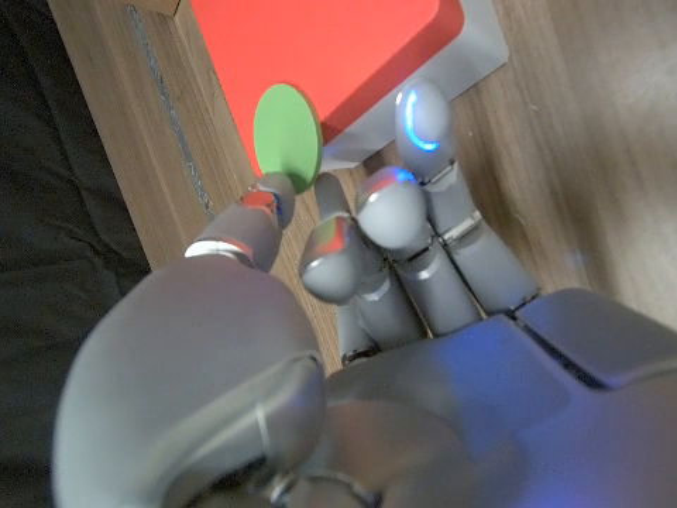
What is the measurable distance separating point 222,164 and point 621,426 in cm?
35.9

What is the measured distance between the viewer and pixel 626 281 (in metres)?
0.136

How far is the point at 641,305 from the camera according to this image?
0.439 ft

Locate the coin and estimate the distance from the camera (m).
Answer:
[285,134], 0.143 m

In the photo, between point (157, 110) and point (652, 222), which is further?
point (157, 110)

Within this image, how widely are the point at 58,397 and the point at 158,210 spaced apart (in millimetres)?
287

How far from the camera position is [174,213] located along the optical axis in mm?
455

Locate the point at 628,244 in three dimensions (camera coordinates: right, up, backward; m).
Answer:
(0.133, 0.004, -0.133)

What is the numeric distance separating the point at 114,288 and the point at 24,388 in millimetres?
158

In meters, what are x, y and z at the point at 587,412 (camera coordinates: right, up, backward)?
(0.043, -0.025, -0.050)

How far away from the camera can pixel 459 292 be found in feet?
0.299

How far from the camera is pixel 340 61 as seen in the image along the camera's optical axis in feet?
0.409

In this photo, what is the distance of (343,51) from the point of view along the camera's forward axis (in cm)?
12.3

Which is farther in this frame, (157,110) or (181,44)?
(157,110)

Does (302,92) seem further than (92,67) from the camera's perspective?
No

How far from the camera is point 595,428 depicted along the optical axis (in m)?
0.047

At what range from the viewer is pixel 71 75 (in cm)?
57.2

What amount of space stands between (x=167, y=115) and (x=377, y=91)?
35.4 centimetres
